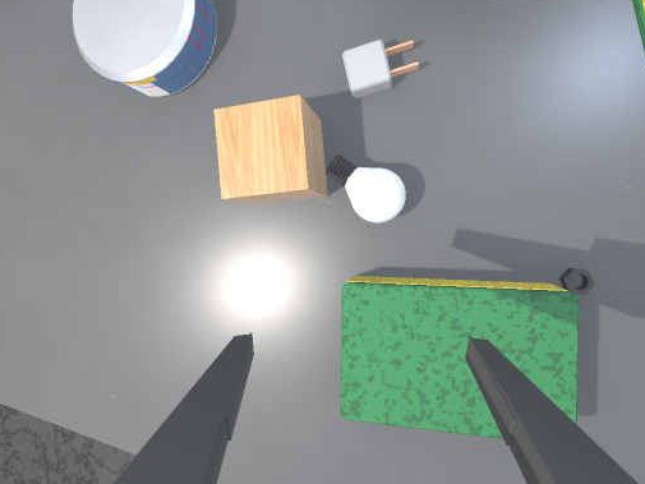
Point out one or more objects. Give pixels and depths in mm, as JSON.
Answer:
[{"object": "nut", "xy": [585, 284], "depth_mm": 199}, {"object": "plug", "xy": [373, 67], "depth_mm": 205}, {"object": "bulb", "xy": [369, 189], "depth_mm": 195}, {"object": "block", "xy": [270, 151], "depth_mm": 188}, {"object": "can", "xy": [144, 19], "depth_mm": 214}, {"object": "sponge", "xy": [428, 346], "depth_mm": 192}]

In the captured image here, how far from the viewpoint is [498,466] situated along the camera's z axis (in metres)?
0.217

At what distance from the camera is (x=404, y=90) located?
0.715ft

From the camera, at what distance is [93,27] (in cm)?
22.2

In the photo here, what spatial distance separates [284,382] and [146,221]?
14.5cm

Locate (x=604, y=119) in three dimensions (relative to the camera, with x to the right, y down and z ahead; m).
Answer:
(0.151, -0.066, 0.196)

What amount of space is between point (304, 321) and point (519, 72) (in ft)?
0.630

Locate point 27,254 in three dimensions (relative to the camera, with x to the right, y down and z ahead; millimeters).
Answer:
(-224, 9, 283)

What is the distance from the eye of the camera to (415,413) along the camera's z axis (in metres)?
0.195

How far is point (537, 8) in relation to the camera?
0.201 metres

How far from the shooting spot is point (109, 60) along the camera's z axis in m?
0.220

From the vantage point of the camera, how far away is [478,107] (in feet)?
0.688

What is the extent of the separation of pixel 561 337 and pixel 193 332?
0.709 ft

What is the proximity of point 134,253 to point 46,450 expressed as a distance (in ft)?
5.153

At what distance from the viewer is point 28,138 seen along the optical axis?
278mm
